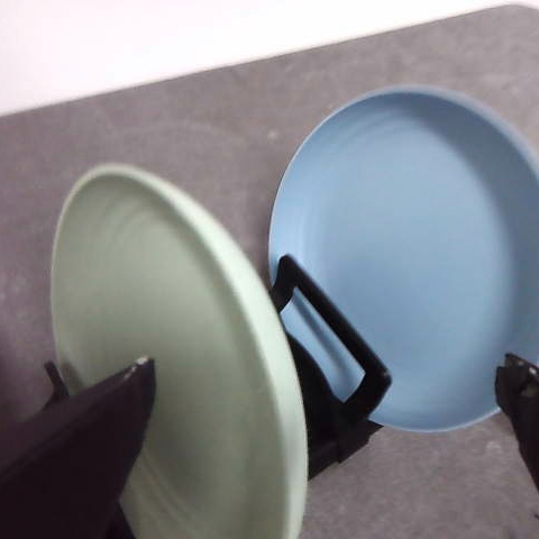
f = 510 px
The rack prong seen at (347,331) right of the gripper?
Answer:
Yes
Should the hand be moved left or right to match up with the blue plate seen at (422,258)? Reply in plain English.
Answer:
right
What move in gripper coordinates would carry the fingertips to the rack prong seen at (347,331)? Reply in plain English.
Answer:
Move the gripper 0.011 meters right, 0.069 meters down and 0.157 meters forward.
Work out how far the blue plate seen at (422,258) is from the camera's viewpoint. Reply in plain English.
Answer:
Its depth is about 0.313 meters.
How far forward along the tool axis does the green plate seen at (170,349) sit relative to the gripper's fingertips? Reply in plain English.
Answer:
Estimated 0.089 meters.
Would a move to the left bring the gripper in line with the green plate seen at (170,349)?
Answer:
Yes
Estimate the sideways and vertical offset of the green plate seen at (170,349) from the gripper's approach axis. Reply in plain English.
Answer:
Shift 0.072 meters left and 0.043 meters down.
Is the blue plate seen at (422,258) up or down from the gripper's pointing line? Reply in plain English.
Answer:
To aim directly at the blue plate seen at (422,258), the end effector must shift, in its own frame, down.
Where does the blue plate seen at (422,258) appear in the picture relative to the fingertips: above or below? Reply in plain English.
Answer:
The blue plate seen at (422,258) appears above the fingertips in the picture.
